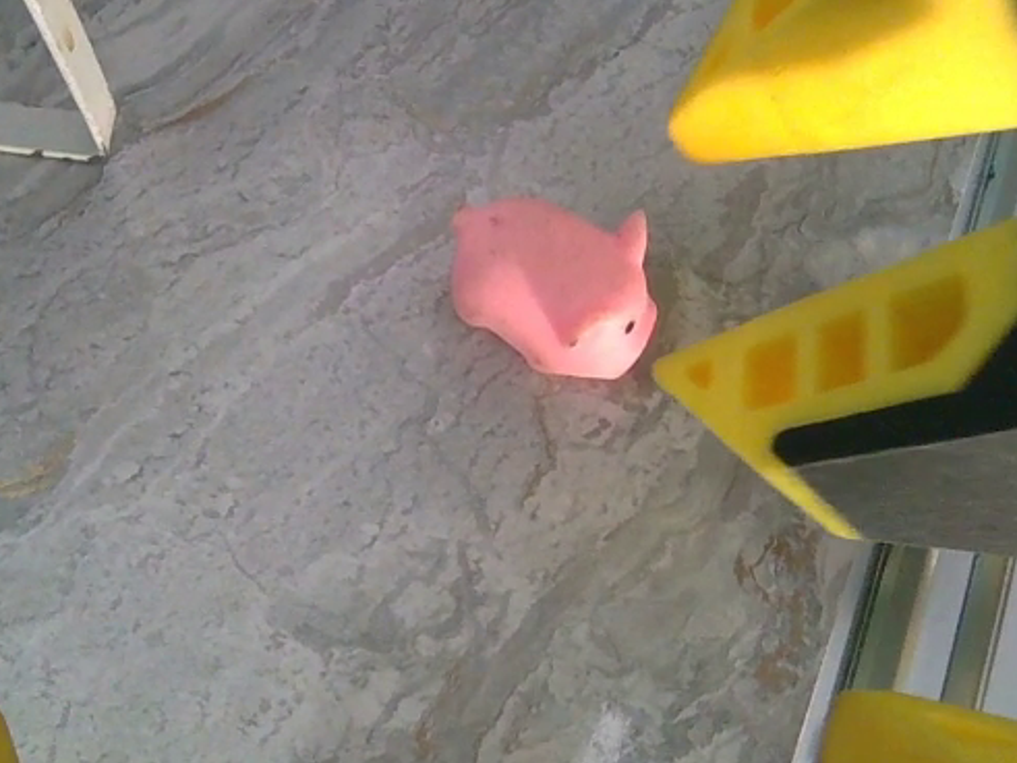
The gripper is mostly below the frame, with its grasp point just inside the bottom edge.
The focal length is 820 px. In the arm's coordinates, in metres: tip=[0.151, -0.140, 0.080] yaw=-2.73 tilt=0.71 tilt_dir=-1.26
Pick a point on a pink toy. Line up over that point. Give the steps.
Pink toy: pixel (549, 283)
Spot straight below the gripper: (382, 708)
Error right in the picture ≈ 0.032 m
Error up in the picture ≈ 0.082 m
Picture right, in the arm's axes = (cos(yaw), sin(yaw)) = (cos(-2.73), sin(-2.73)) = (-0.916, -0.400)
Picture up, in the arm's axes = (-sin(yaw), cos(yaw)) = (0.400, -0.916)
Move = error right * picture right + error up * picture up = 0.032 * (-0.916, -0.400) + 0.082 * (0.400, -0.916) = (0.003, -0.088) m
Goal = tip + move = (0.151, -0.140) + (0.003, -0.088) = (0.154, -0.228) m
Length of the move = sqrt(0.003^2 + (-0.088)^2) = 0.088 m
Lined up before moving (within 0.02 m)? 0.088 >= 0.02, so no
